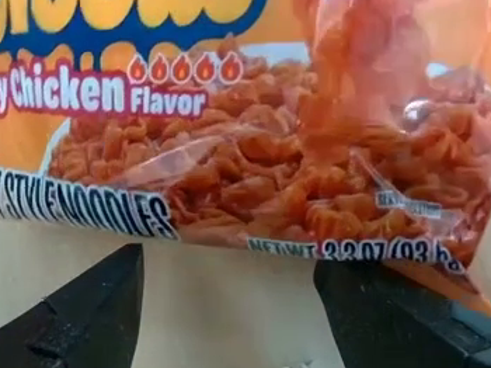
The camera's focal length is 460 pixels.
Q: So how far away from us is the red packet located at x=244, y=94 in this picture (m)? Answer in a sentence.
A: It's about 0.079 metres away.
